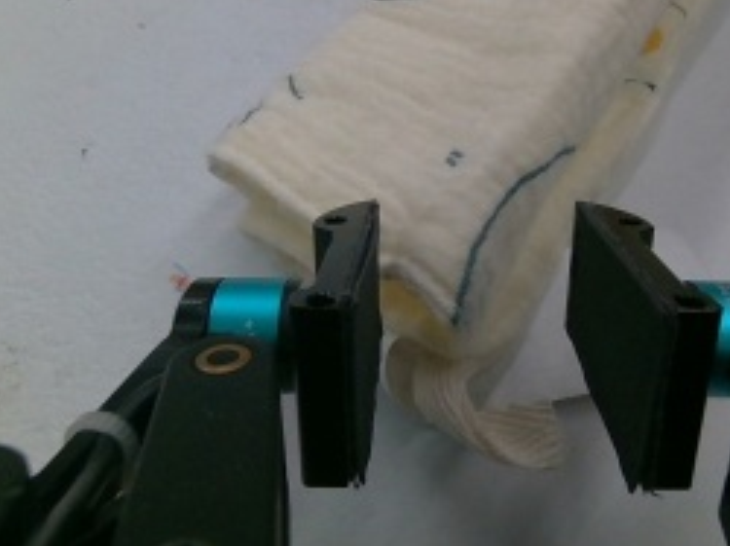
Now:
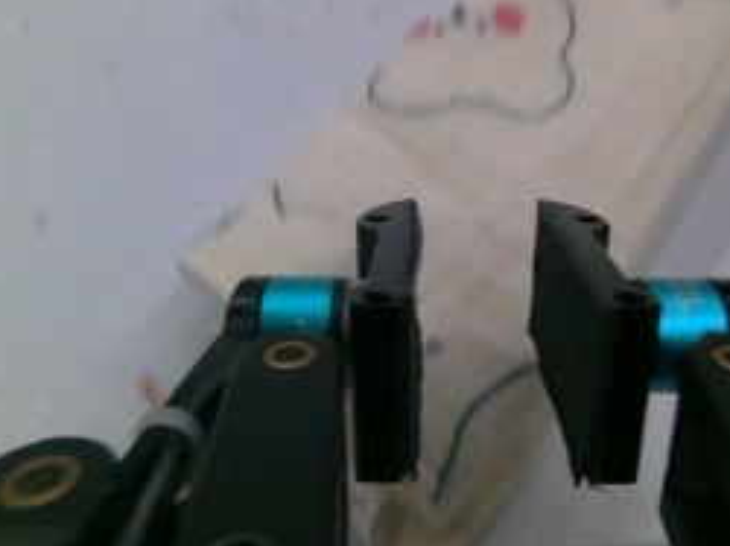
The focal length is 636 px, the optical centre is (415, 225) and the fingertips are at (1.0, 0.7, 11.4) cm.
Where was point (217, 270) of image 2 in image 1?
[245, 156]
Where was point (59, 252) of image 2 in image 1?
[101, 173]
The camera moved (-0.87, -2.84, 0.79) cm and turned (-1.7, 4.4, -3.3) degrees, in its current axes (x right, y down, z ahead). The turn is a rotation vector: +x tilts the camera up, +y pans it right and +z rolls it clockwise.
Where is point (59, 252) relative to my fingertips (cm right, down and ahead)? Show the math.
In image 1: (101, 173)
Lens distortion: small
Corrected for the turn = (101, 173) rotated by (1.7, -4.4, 3.3) degrees = (41, 131)
Disparity in y = 131 − 252 = -121 px
Pixels from centre = 131 − 225 = -94 px
Depth = (focal length × move down − pixels from centre × move ahead) / disparity = (636 × (-2.84) − (-94) × 0.79) / (-121) = (-1806.24 − (-74.26)) / (-121) = -1731.98 / (-121) = 14.3 cm
Right of the camera = (x − centre x) × depth / focal length = (59 − 415) × 14.3 / 636 = -8.0 cm
Down from the camera = (y − centre y) × depth / focal length = (252 − 225) × 14.3 / 636 = 0.6 cm
Offset = (right, down, depth) − fingertips = (-8.0, 0.6, 14.3) − (1.0, 0.7, 11.4) = (-9.0, -0.1, 2.9) cm
Would closing now pinch that exact spot? no
